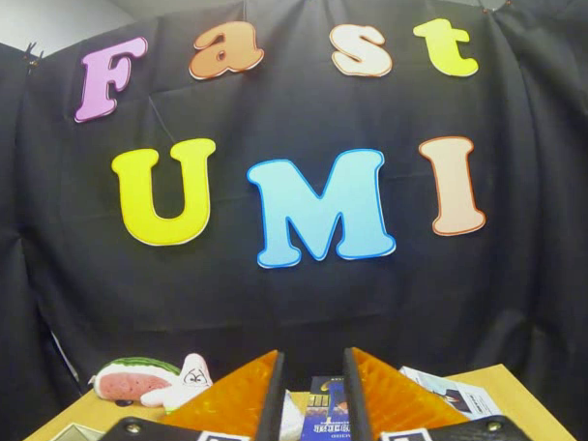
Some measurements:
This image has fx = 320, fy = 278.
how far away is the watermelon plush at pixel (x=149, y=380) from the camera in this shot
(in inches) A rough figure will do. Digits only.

25

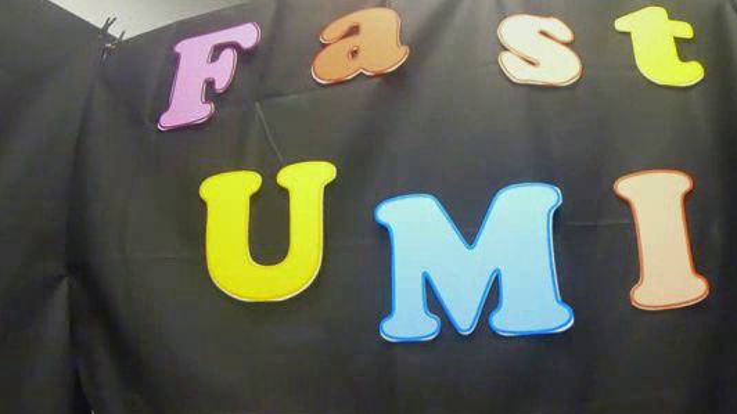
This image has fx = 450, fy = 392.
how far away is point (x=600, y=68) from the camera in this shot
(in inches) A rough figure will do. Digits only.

34

